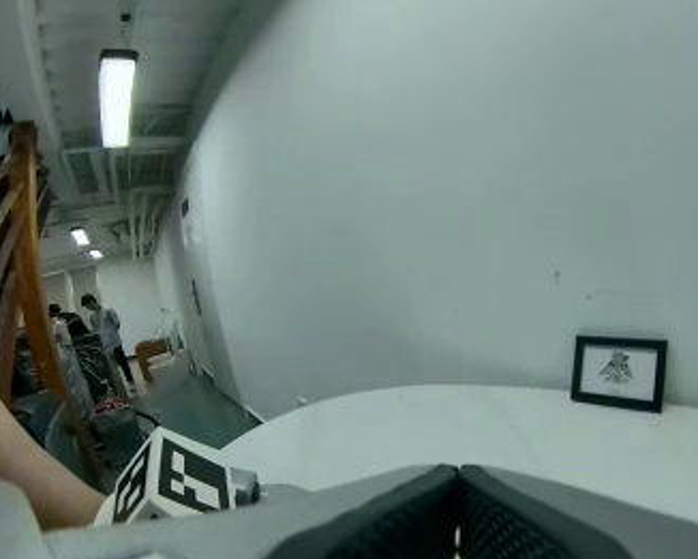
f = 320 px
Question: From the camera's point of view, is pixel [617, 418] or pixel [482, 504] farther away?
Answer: Pixel [617, 418]

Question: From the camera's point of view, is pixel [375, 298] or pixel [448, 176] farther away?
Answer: Pixel [375, 298]

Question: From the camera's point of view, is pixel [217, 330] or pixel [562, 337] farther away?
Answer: Pixel [217, 330]

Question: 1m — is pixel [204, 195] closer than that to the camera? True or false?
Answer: False

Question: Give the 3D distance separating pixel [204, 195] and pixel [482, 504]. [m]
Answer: 2.766m

